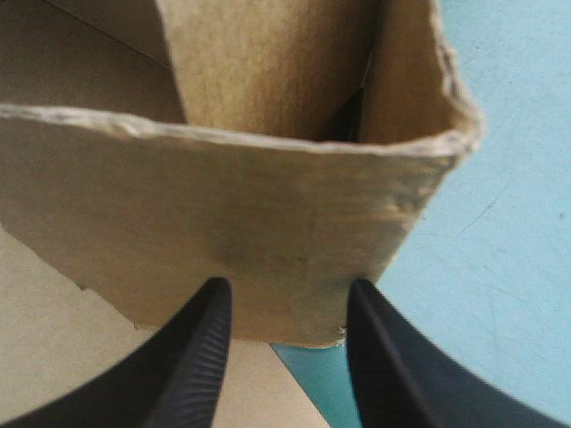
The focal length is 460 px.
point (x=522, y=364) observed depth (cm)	22.6
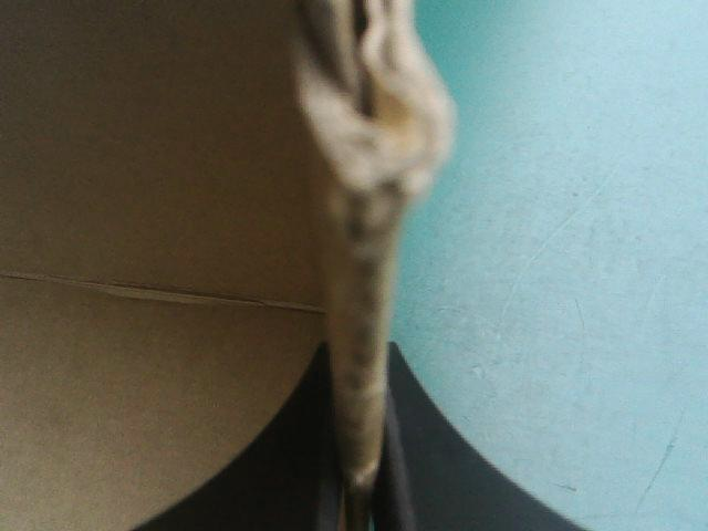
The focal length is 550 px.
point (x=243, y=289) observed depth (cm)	21.1
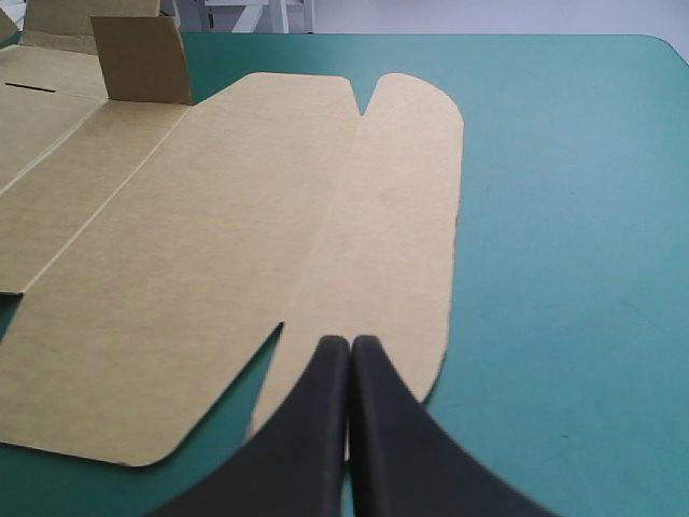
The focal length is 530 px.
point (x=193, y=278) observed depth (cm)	35.2
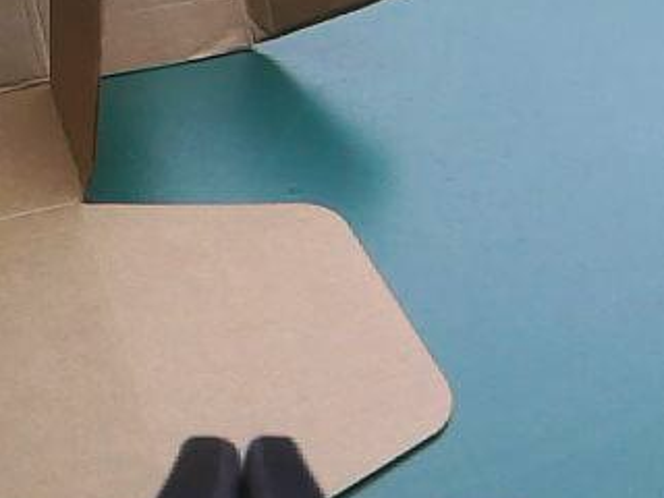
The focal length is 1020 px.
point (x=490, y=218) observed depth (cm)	40.6
